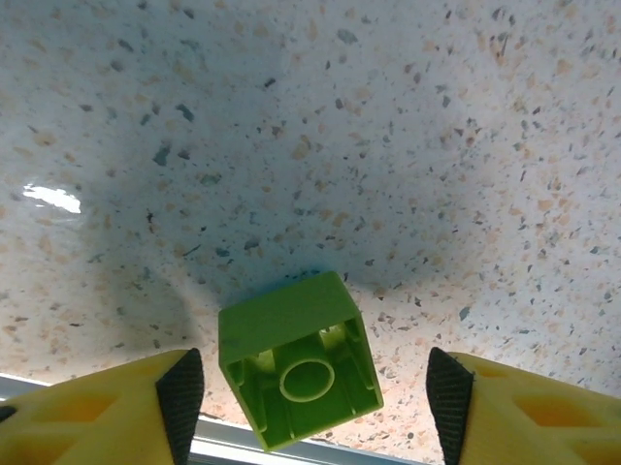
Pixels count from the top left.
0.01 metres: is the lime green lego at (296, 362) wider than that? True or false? True
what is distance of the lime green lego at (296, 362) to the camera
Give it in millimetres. 84 millimetres
